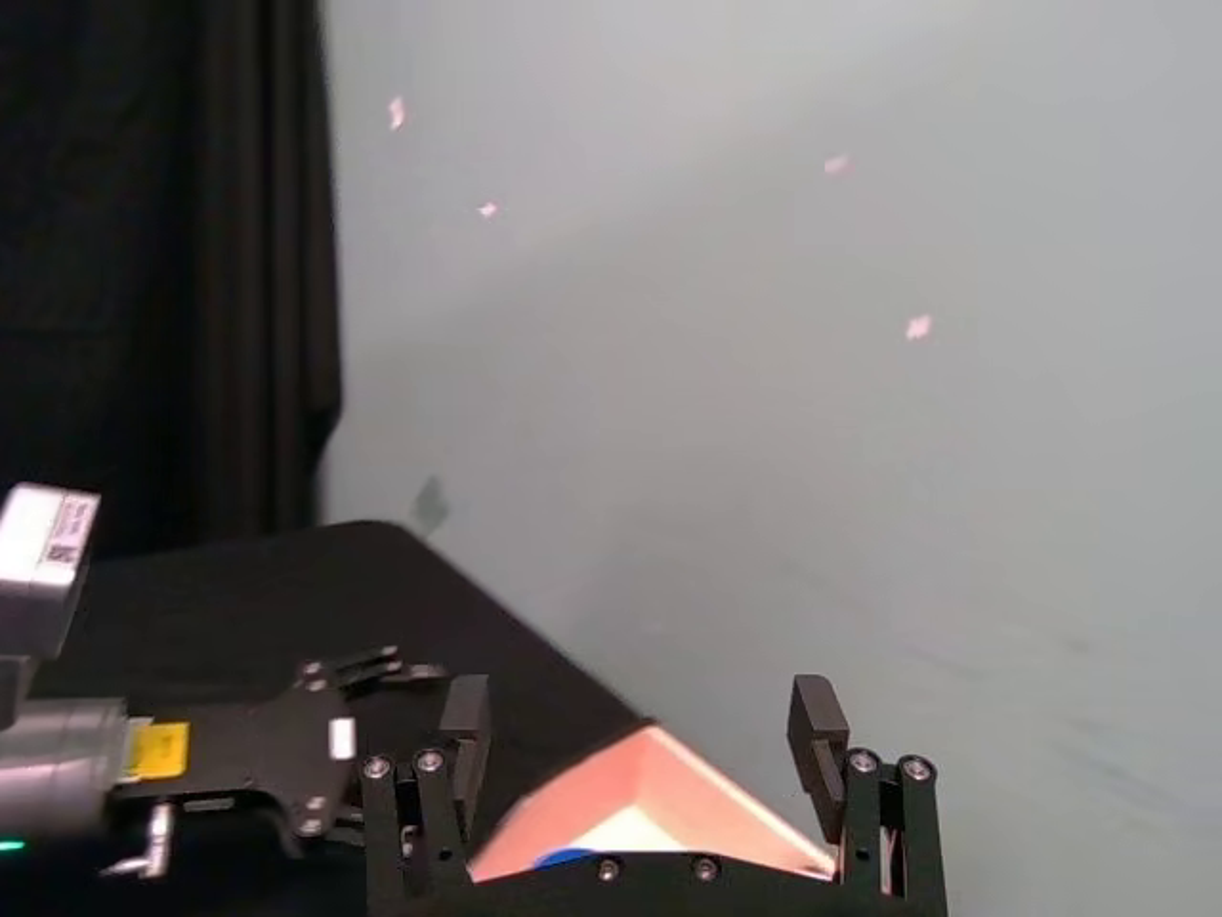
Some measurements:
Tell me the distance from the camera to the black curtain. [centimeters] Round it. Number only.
87
